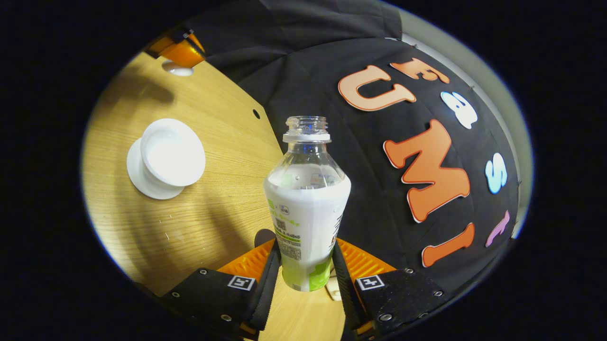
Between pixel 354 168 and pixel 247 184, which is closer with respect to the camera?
pixel 247 184

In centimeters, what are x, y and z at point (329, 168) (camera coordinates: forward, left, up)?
(9.1, -1.5, 0.4)

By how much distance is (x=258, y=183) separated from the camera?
38.3 centimetres

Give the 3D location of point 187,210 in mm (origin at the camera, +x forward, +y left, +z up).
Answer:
(169, 174, -61)

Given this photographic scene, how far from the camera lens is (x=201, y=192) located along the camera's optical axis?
0.212 metres

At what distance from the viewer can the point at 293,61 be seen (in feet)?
1.661

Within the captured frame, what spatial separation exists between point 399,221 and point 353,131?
0.396 meters

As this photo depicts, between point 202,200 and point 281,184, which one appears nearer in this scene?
point 281,184

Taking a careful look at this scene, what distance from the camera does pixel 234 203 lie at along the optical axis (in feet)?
0.896

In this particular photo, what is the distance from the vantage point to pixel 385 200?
1.470ft

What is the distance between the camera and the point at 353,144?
50.4 centimetres

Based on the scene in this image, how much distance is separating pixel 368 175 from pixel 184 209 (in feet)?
1.646

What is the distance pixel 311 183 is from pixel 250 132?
454mm

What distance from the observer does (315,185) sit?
8.3 centimetres

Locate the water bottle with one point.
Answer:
(307, 209)

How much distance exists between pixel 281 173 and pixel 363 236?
509 mm

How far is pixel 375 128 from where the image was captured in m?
0.475

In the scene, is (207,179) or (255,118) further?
(255,118)
